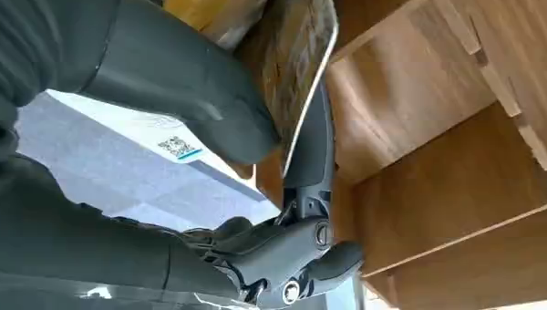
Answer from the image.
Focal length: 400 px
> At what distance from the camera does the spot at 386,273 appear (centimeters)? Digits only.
22.9
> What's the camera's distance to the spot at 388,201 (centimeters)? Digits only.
21.6
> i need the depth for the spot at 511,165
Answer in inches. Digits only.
6.9
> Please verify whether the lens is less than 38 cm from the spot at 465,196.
yep
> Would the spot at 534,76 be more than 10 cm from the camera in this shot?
yep
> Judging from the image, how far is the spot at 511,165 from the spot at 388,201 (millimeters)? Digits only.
65
